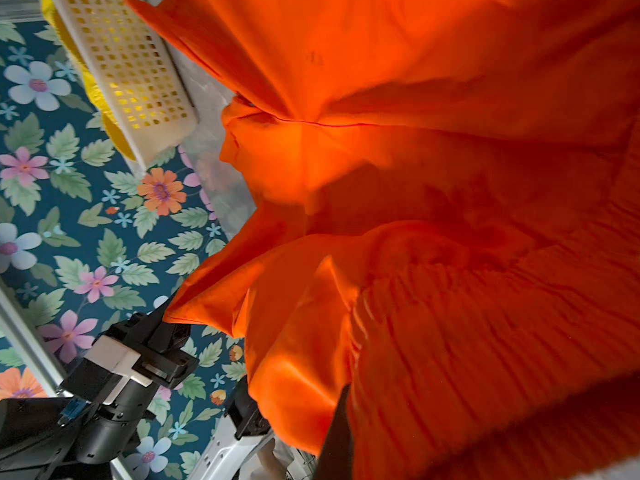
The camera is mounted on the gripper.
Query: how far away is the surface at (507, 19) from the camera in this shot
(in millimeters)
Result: about 99 mm
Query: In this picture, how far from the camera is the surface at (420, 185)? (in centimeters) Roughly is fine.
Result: about 17 cm
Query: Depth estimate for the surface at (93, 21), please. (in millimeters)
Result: about 432 mm
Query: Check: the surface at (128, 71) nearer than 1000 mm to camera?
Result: yes
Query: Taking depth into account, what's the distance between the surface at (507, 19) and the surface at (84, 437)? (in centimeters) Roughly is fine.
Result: about 51 cm
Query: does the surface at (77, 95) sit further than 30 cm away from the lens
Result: yes
